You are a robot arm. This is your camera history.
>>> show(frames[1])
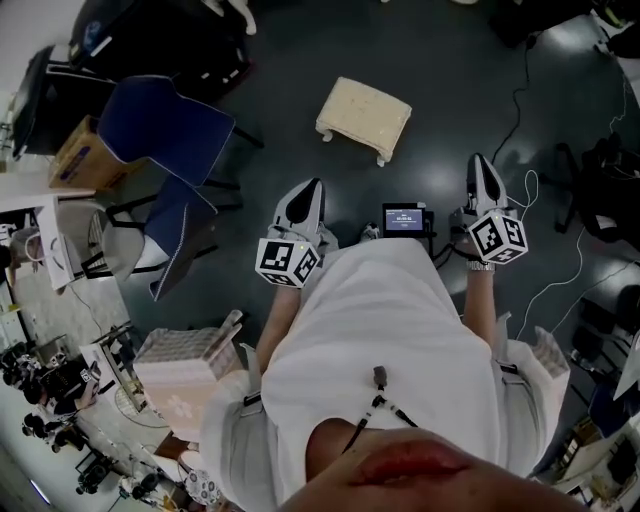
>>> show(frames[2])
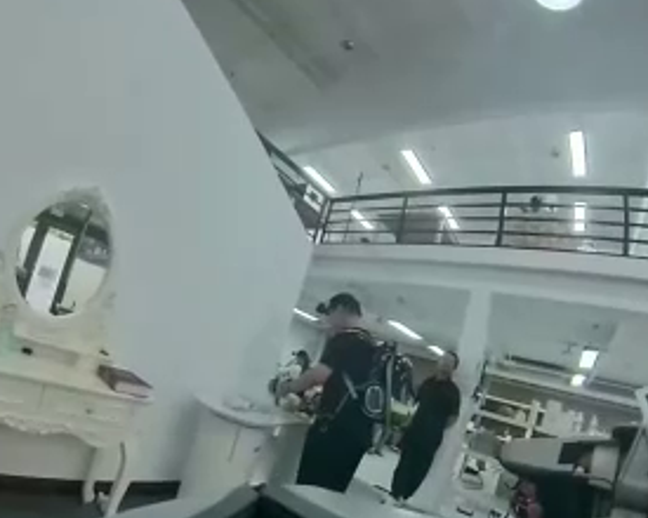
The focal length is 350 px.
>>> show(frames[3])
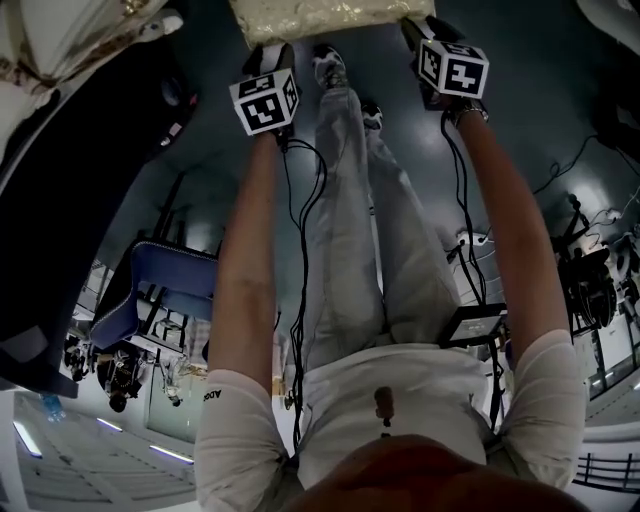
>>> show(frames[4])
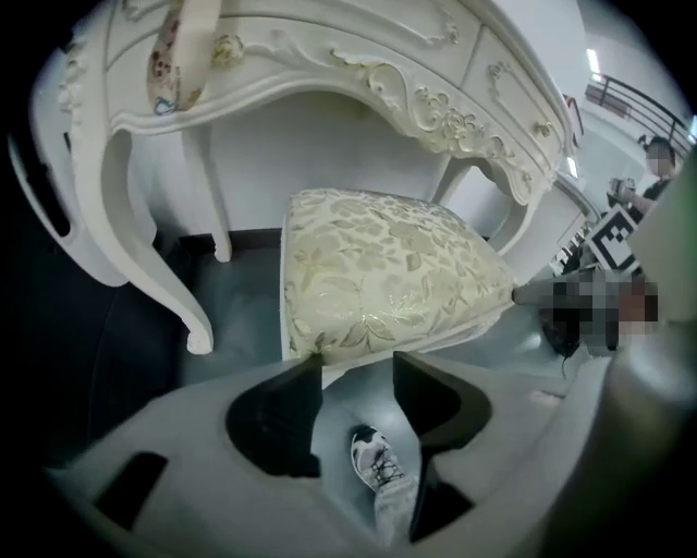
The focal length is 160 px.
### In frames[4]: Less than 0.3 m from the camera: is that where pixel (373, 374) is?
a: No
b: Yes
a

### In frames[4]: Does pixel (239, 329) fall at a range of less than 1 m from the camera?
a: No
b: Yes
b

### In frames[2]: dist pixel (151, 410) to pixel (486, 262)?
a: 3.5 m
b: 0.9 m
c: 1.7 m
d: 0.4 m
a

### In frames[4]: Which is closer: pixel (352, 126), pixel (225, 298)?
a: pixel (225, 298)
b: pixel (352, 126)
b

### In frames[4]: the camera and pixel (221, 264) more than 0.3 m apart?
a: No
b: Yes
b

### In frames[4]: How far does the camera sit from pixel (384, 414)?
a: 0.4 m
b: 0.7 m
a

